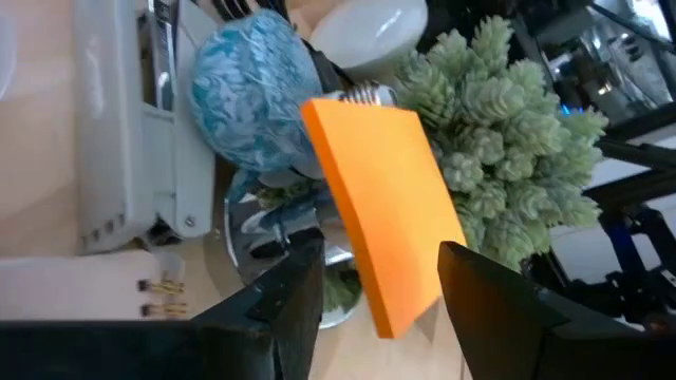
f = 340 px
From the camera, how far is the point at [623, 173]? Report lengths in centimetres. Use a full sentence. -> The estimated depth of the point at [623, 173] from the camera is 49.2 cm.
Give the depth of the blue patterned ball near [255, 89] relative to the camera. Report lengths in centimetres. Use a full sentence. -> The blue patterned ball near [255, 89] is at a depth of 11.9 cm.
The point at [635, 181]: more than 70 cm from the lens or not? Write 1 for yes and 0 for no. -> 0
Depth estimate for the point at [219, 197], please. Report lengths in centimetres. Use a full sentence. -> The point at [219, 197] appears at a camera distance of 16.4 cm.
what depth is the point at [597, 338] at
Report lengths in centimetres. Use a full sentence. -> From the viewpoint of this photo, the point at [597, 338] is 4.5 cm away.
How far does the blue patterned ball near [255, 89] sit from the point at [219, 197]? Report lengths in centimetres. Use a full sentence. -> The distance separating the point at [219, 197] and the blue patterned ball near [255, 89] is roughly 6.5 cm.
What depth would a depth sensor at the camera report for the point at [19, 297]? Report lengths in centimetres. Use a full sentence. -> The distance from the camera to the point at [19, 297] is 8.5 cm.
